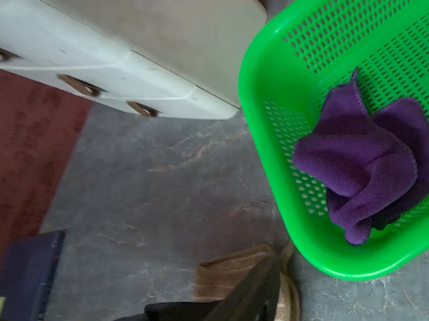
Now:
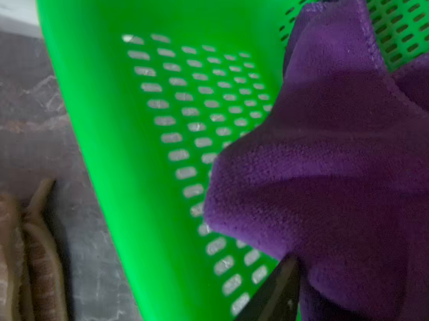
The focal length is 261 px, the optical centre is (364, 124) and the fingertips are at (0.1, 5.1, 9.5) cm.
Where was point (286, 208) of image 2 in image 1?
[322, 158]
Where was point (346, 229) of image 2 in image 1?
[345, 167]
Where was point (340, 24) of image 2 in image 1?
[346, 94]
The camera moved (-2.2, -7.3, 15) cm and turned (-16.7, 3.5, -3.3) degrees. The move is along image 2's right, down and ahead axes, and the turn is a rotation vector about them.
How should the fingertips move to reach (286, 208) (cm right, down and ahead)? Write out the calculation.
Same point in image 1: (322, 158)
Lens distortion: small
Corrected for the turn = (322, 158) rotated by (16.7, -3.5, 3.3) degrees = (305, 78)
Disparity in y = 78 − 208 = -130 px
Pixels from centre = 78 − 124 = -46 px
Depth = (focal length × move down − pixels from centre × move ahead) ÷ disparity = (261 × (-7.3) − (-46) × 15) ÷ (-130) = (-1905.3 − (-690)) ÷ (-130) = -1215.3 ÷ (-130) = 9.3 cm
Right of the camera ≈ -2.8 cm
Down from the camera ≈ 2.8 cm
Offset = (right, down, depth) − fingertips = (-2.8, 2.8, 9.3) − (0.1, 5.1, 9.5) = (-2.9, -2.3, -0.2) cm
Between the fingers? no
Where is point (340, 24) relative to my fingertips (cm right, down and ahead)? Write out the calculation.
Same point in image 1: (346, 94)
Lens distortion: small, but non-square pixels can throw off triangulation
Depth ≈ 13.3 cm
Right of the camera ≈ -1.2 cm
Down from the camera ≈ -4.8 cm
Offset = (right, down, depth) − fingertips = (-1.2, -4.8, 13.3) − (0.1, 5.1, 9.5) = (-1.3, -9.9, 3.8) cm
Between the fingers? no
